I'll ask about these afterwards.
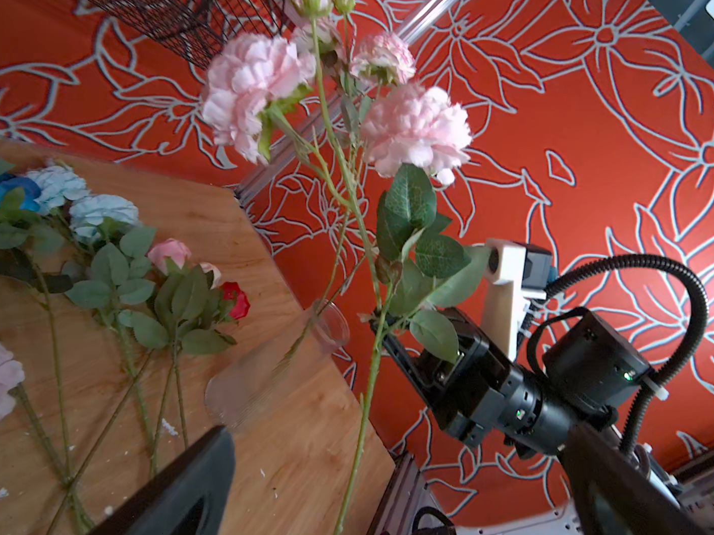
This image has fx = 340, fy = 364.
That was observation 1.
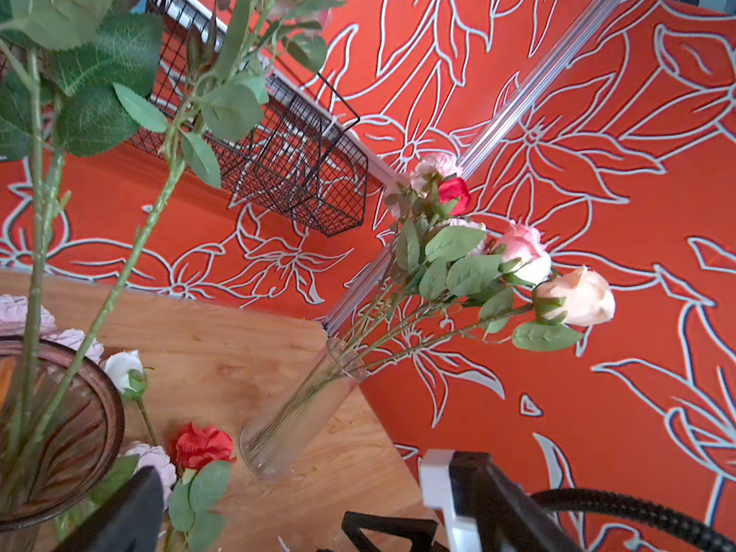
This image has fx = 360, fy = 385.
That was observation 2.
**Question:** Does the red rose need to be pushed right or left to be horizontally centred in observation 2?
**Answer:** Right

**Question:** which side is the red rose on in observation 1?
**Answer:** Left

